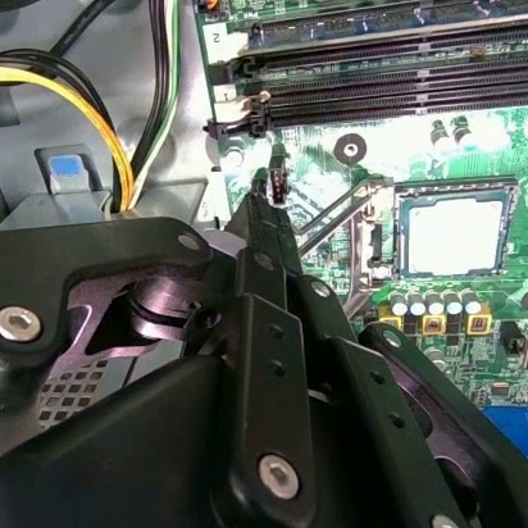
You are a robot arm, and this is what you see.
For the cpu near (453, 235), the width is 3.9 cm.
